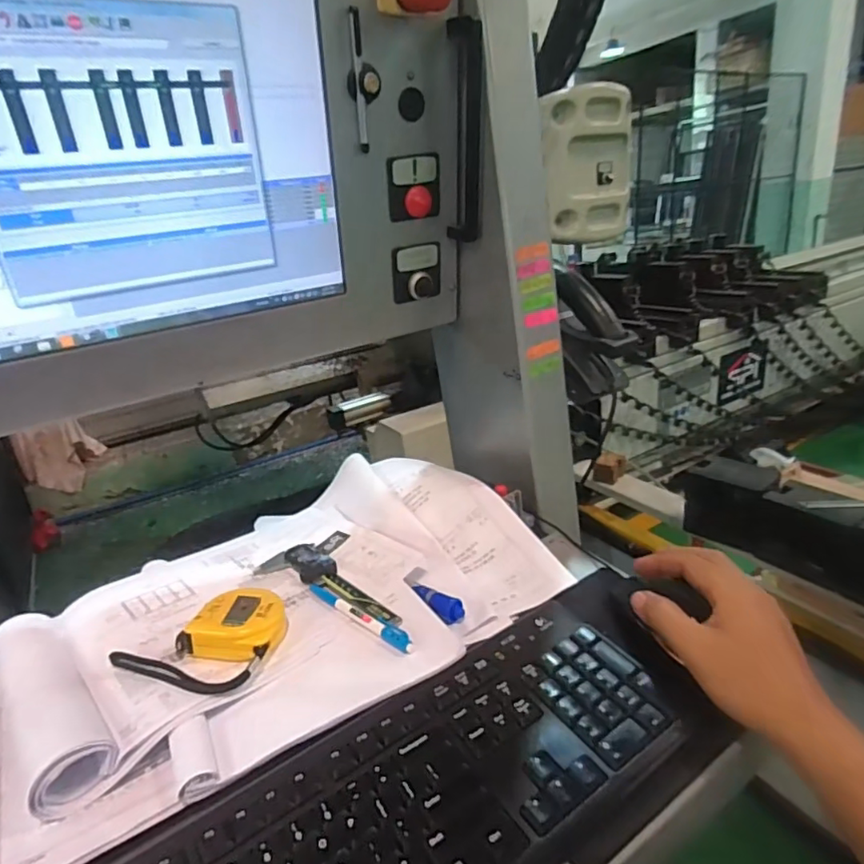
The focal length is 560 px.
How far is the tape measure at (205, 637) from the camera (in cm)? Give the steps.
Endpoints: (128, 671), (276, 594)
Actual span: about 13.4 cm
Apparent span = sqrt((276 - 128)^2 + (671 - 594)^2) = 167 px
Depth = focal length * actual span / apparent span = 560 * 13.4 / 167 = 44.9 cm
